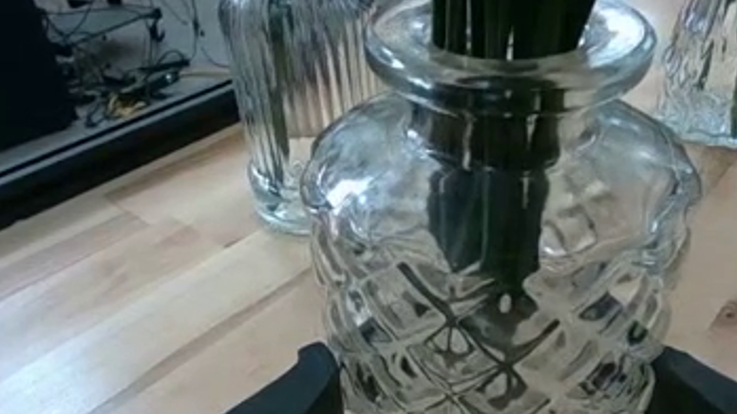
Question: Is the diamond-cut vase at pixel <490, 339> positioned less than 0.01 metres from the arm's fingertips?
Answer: no

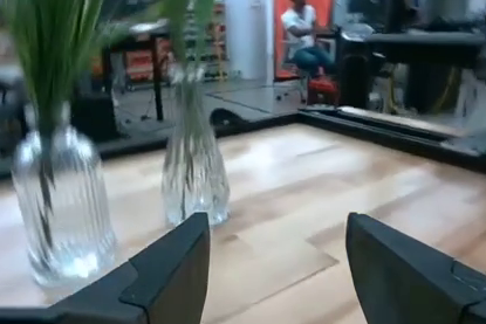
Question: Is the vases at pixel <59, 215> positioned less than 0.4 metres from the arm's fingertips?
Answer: yes

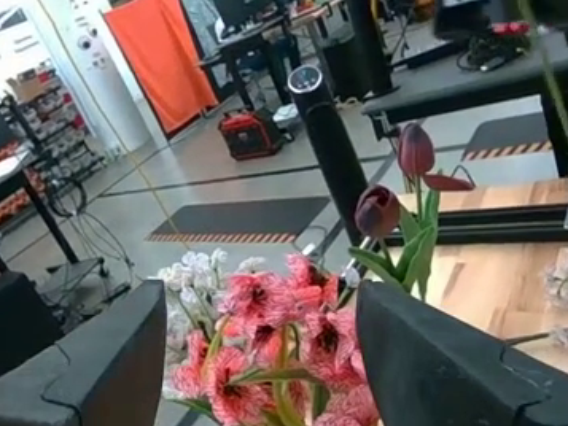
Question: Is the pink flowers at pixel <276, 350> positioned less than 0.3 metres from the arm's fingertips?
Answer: yes

